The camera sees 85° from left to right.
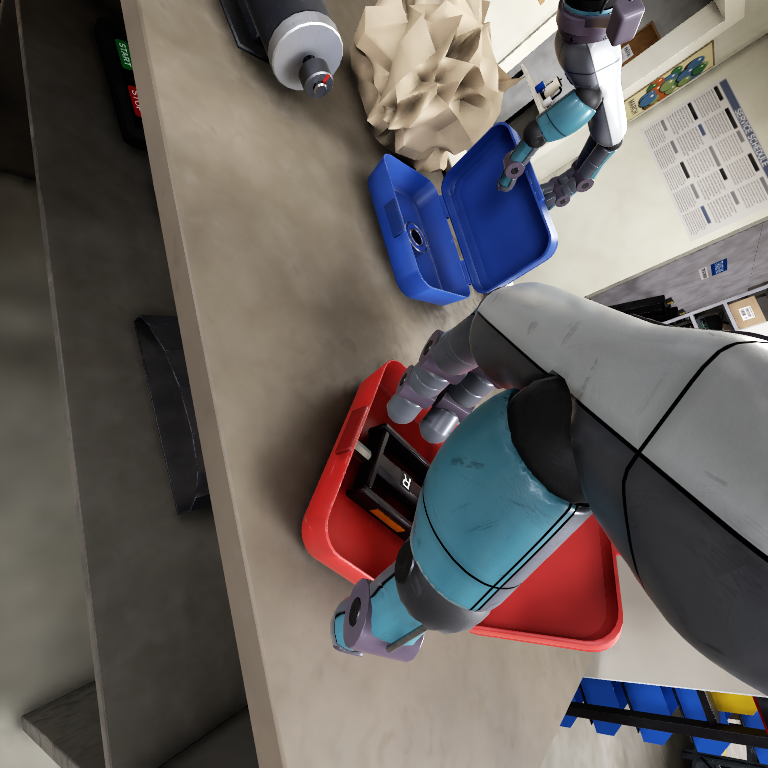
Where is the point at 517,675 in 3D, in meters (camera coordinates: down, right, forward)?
(0.337, 0.155, 0.480)

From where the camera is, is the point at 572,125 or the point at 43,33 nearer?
the point at 572,125

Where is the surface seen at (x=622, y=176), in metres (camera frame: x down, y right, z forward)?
(-1.509, 1.734, 3.015)

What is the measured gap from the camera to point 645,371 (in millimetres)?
77

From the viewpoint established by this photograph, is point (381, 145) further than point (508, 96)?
No

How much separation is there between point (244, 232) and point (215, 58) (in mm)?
216

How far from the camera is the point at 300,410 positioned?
37.3 centimetres

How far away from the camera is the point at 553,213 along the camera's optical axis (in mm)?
3330

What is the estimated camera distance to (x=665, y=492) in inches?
2.56

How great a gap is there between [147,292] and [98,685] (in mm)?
636

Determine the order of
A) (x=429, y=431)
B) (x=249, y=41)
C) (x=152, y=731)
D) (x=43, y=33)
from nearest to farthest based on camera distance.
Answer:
(x=429, y=431) < (x=249, y=41) < (x=152, y=731) < (x=43, y=33)

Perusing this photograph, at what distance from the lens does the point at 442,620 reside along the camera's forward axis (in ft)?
0.37

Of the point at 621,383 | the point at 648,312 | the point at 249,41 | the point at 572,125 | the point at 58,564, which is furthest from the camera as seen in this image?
the point at 648,312

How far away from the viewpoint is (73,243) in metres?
0.73

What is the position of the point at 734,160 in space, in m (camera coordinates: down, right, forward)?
(-1.411, 2.214, 2.619)

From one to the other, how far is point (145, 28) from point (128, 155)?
0.59 metres

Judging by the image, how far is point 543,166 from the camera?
10.555ft

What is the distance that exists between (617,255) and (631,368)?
3.53 m

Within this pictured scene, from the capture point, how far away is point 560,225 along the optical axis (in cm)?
329.7

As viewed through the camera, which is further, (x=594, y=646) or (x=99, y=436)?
(x=99, y=436)

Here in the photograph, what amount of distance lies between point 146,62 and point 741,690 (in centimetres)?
103.2

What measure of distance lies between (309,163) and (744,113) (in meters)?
3.43

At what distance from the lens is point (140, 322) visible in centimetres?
76.4
